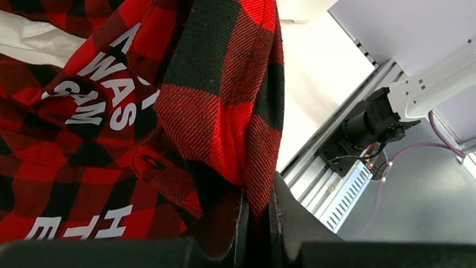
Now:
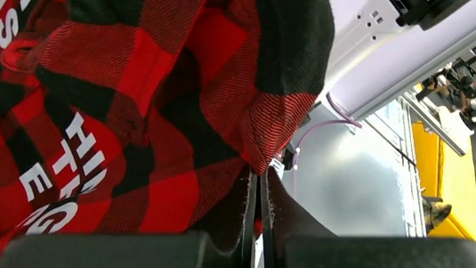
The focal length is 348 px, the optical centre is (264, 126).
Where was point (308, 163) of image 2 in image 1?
[398, 180]
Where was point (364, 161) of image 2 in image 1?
[464, 195]
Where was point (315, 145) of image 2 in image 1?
[411, 164]
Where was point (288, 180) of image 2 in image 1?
[372, 190]
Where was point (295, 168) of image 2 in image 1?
[383, 181]
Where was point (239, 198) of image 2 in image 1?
on the gripper
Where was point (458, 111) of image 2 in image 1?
out of view
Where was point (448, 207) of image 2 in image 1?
out of view
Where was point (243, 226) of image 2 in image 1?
on the gripper
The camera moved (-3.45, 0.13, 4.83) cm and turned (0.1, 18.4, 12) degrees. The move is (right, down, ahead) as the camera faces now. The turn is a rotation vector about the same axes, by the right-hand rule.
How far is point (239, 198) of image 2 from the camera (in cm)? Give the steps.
In image 1: it moves with the camera, so can't triangulate
Depth by eye ≈ 10.0 cm
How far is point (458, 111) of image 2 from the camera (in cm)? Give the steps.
In image 1: out of view, so can't triangulate
Depth by eye ≈ 141.7 cm
